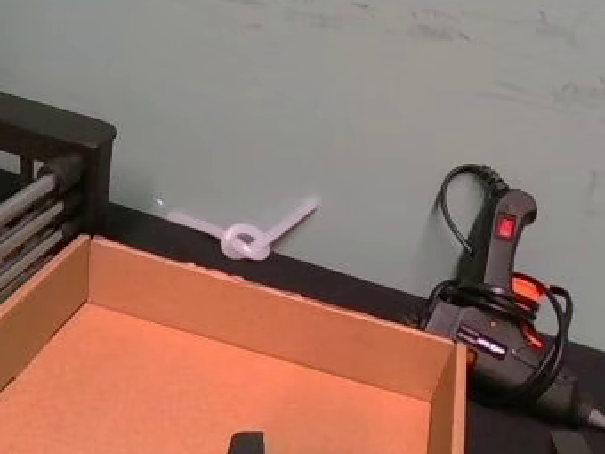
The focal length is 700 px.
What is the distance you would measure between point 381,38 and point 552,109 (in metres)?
0.10

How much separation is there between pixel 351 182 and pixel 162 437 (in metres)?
0.18

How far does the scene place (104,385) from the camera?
0.33m

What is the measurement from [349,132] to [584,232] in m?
0.15

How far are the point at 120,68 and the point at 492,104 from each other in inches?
8.68

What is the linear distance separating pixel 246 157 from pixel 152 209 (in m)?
0.08

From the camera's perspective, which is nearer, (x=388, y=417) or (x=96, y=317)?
(x=388, y=417)

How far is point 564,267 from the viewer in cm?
40.2

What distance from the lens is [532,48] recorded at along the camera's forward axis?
356 millimetres

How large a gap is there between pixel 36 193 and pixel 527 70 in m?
0.25

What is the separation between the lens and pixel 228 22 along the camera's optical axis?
0.40 meters

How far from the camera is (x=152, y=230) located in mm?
456

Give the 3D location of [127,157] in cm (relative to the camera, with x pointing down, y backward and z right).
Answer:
(-4.4, -45.9, -10.9)

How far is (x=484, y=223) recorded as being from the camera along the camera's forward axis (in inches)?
15.10

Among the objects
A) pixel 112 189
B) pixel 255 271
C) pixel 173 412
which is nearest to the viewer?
pixel 173 412

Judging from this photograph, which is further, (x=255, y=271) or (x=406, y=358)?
(x=255, y=271)

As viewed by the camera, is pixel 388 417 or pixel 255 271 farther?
pixel 255 271

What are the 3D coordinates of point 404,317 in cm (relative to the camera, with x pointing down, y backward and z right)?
(5.1, -38.7, 5.7)

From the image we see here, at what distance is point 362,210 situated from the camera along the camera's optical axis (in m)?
0.42

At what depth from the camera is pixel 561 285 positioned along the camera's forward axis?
40.7cm

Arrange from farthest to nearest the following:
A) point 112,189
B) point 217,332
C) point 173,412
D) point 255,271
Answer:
point 112,189 → point 255,271 → point 217,332 → point 173,412

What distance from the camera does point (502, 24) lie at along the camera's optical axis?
1.167ft

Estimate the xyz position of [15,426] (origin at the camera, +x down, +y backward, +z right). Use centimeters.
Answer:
(8.2, -30.0, -11.8)
